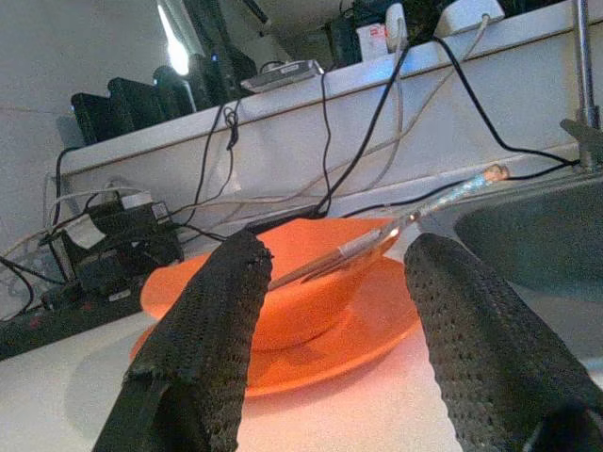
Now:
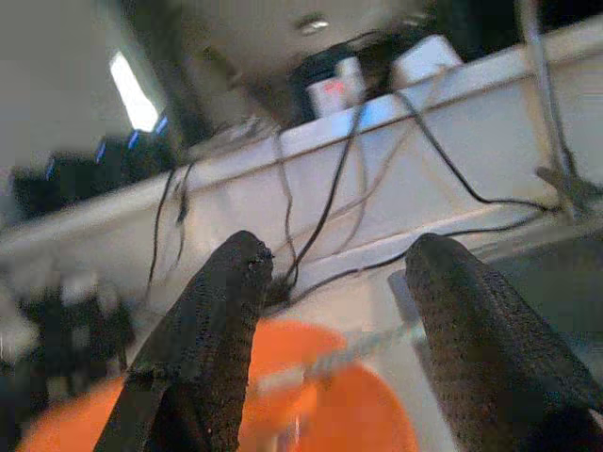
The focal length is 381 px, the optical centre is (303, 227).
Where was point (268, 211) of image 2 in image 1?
[308, 146]
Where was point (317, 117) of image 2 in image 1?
[361, 60]
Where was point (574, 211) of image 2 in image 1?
[592, 164]
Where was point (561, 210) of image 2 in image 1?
[579, 163]
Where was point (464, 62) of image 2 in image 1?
[508, 14]
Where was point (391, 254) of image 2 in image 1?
[415, 195]
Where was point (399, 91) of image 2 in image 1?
[442, 40]
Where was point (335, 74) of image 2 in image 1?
[382, 19]
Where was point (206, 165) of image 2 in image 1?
[255, 99]
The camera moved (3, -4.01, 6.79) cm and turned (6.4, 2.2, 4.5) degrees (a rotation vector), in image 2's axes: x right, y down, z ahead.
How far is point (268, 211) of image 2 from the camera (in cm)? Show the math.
Match in image 1: (308, 146)
Lens distortion: small
Without the rotation = (308, 146) rotated by (-6.4, -2.2, -4.5) degrees = (289, 190)
Shift in x = 289 - 268 = 21 px
Pixels from centre = 289 - 303 = -14 px
Depth = (focal length * move right - pixels from centre * move ahead) / shift = (381 * 3 - (-14) * 6.79) / 21 = (1143 - (-95.06)) / 21 = 1238.06 / 21 = 59.0 cm
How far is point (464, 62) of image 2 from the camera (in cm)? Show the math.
Match in image 1: (508, 14)
Lens distortion: small
Without the rotation = (508, 14) rotated by (-6.4, -2.2, -4.5) degrees = (465, 57)
Shift in y = 57 - 62 = -5 px, too small to triangulate
Depth by eye ~ 54.0 cm
